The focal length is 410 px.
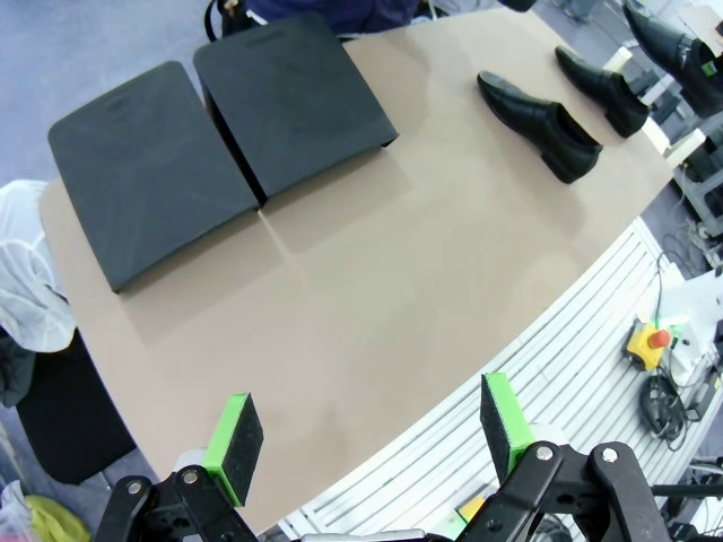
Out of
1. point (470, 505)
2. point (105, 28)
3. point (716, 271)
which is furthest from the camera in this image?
point (105, 28)

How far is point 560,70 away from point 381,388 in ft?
2.687

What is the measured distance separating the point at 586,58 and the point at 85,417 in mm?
3312

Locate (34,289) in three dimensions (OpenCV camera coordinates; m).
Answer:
(-0.778, 0.026, 0.739)

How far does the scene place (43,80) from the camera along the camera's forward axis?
4.982 ft

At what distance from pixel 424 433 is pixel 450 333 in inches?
7.88

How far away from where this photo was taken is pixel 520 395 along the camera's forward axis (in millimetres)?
692

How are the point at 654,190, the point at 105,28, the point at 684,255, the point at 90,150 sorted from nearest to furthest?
the point at 90,150
the point at 654,190
the point at 105,28
the point at 684,255

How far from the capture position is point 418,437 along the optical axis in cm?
63.9

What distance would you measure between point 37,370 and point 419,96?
1132 mm

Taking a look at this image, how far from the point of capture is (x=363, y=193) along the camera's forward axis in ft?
1.957

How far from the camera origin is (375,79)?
671mm

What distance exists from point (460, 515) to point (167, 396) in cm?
48.4

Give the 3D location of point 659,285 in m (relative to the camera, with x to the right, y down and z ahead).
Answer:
(0.722, 0.016, 0.834)

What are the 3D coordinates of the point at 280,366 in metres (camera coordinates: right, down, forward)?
(-0.107, 0.110, 0.501)

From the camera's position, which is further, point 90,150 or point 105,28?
point 105,28

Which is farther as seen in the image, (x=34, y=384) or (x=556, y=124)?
(x=34, y=384)

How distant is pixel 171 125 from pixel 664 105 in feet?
8.984

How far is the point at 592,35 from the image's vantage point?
2472 millimetres

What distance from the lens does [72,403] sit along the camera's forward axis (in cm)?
81.9

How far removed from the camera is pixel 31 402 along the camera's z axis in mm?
783

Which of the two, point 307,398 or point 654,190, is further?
point 654,190

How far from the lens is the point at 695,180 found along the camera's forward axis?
6.326 ft
